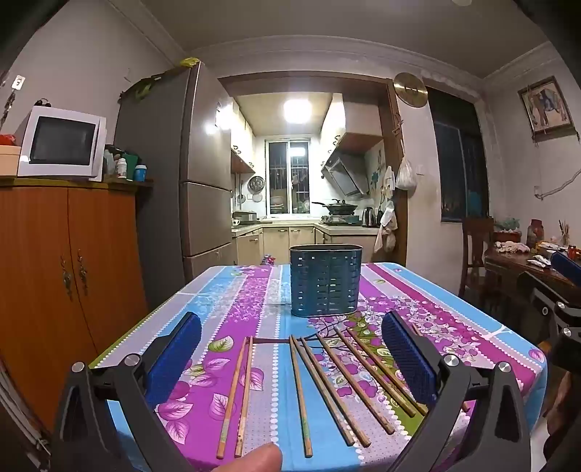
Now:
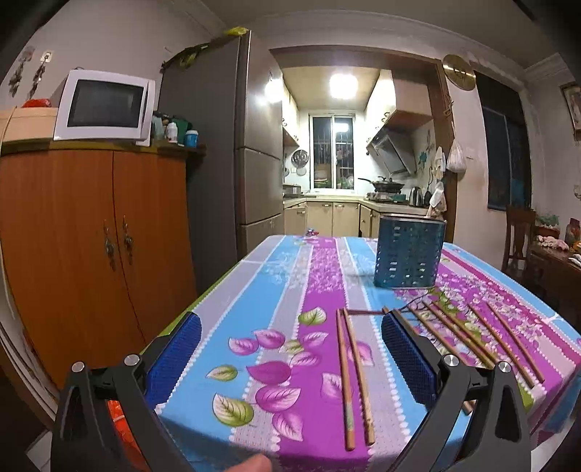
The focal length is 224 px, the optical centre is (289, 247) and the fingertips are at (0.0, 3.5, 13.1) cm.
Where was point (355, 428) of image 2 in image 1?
[226, 440]
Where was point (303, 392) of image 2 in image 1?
[194, 407]
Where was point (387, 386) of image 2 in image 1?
[269, 409]
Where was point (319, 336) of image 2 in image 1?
[221, 361]
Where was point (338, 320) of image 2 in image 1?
[242, 348]
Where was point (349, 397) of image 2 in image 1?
[228, 414]
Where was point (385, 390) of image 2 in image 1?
[266, 413]
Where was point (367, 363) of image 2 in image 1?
[256, 388]
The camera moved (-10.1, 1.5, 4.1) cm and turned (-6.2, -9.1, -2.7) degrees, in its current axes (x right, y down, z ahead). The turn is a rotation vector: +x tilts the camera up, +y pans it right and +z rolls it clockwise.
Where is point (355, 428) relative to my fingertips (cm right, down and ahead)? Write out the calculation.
In image 1: (226, 440)
Lens distortion: too large to triangulate
Depth by eye ≈ 14.4 cm
Right of the camera ≈ 5.8 cm
Down from the camera ≈ 16.0 cm
From the fingertips = (right, down, depth) - fingertips = (5.8, 16.0, 14.4) - (0.0, 3.5, 13.1) = (5.8, 12.5, 1.3) cm
Would the fingertips close on that exact spot? no
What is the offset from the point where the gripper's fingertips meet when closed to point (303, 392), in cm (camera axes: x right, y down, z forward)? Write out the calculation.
In image 1: (194, 407)
Lens distortion: too large to triangulate
Depth by eye ≈ 19.3 cm
Right of the camera ≈ 1.3 cm
Down from the camera ≈ 14.7 cm
From the fingertips = (right, down, depth) - fingertips = (1.3, 14.7, 19.3) - (0.0, 3.5, 13.1) = (1.3, 11.2, 6.2) cm
Would the fingertips close on that exact spot? no
